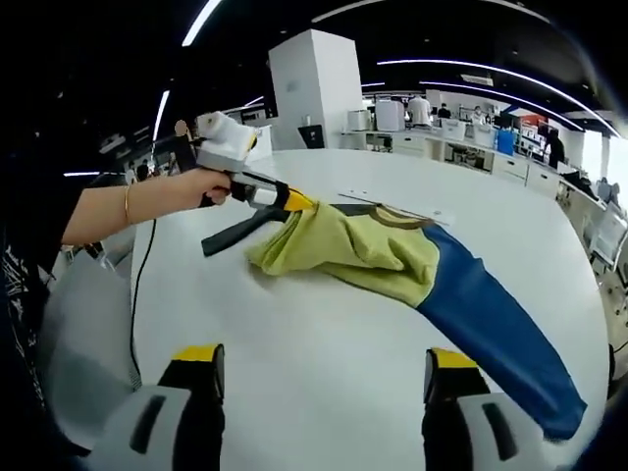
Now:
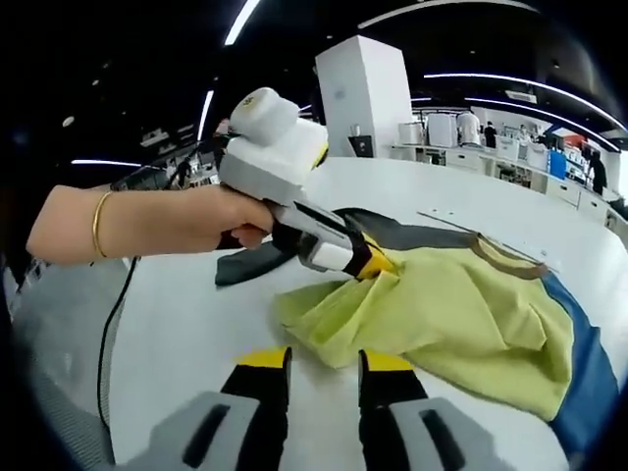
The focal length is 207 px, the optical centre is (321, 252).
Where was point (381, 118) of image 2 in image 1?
[331, 107]
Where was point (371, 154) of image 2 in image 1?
[321, 142]
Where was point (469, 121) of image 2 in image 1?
[419, 104]
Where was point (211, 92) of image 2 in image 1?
[167, 92]
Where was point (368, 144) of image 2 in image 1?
[318, 133]
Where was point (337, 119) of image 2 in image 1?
[288, 110]
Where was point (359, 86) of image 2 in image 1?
[310, 79]
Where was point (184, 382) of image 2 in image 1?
[195, 307]
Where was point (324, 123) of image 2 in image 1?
[276, 114]
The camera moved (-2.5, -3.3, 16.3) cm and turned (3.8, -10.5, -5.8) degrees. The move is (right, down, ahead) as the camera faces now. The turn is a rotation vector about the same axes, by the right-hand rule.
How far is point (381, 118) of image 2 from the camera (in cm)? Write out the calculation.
Same point in image 1: (331, 107)
Lens distortion: too large to triangulate
Depth by eye ≈ 221.5 cm
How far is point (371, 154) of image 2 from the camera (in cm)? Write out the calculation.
Same point in image 1: (321, 142)
Lens distortion: too large to triangulate
Depth by eye ≈ 239.1 cm
